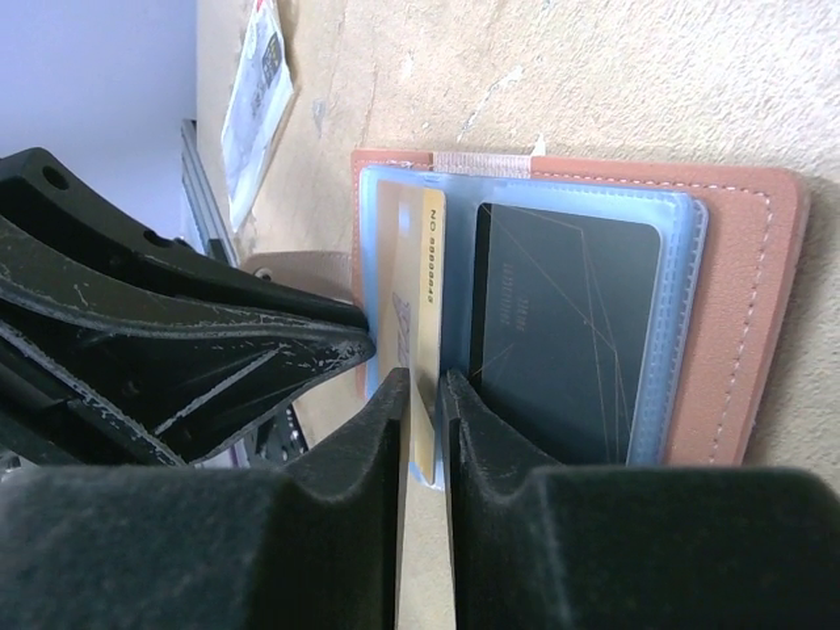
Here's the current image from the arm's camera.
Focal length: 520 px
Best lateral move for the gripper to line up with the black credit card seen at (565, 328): right.
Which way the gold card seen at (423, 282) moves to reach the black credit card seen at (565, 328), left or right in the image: right.
